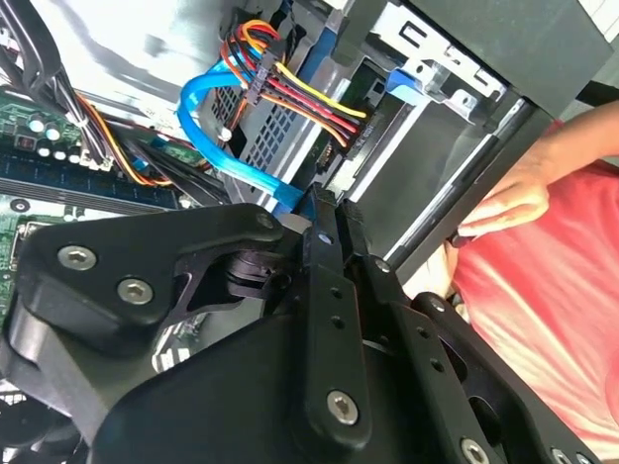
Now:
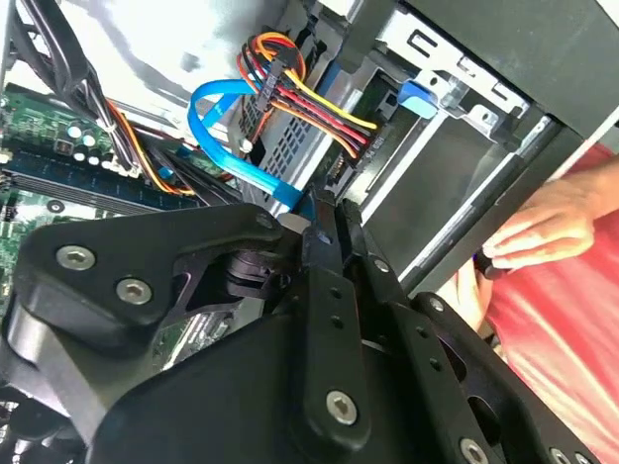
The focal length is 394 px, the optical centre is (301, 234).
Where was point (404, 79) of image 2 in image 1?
[392, 67]
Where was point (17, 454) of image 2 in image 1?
[5, 462]
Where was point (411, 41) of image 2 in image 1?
[403, 32]
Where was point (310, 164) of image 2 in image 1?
[299, 154]
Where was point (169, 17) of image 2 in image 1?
out of view
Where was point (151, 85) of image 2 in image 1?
[113, 71]
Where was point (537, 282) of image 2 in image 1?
[498, 246]
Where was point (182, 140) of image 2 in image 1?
[154, 130]
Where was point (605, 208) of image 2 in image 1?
[557, 173]
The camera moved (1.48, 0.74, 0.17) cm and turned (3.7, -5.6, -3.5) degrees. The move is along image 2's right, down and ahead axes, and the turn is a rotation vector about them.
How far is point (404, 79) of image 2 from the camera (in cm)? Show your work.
Match in image 1: (392, 67)
Lens distortion: small
Without the rotation = (392, 67) rotated by (-3.7, 5.6, 3.5) degrees = (440, 99)
Disparity in x = 440 − 404 = 36 px
Pixels from centre = 440 − 301 = 139 px
Depth = (focal length × move right − pixels from centre × move ahead) ÷ disparity = (394 × 1.48 − 139 × 0.17) ÷ 36 = (583.12 − 23.63) ÷ 36 = 559.49 ÷ 36 = 15.5 cm
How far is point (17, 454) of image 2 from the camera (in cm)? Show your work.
Match in image 1: (5, 462)
Lens distortion: small
Without the rotation = (5, 462) rotated by (-3.7, 5.6, 3.5) degrees = (38, 463)
Disparity in x = 38 − 17 = 21 px
Pixels from centre = 38 − 301 = -263 px
Depth = (focal length × move right − pixels from centre × move ahead) ÷ disparity = (394 × 1.48 − (-263) × 0.17) ÷ 21 = (583.12 − (-44.71)) ÷ 21 = 627.83 ÷ 21 = 29.9 cm
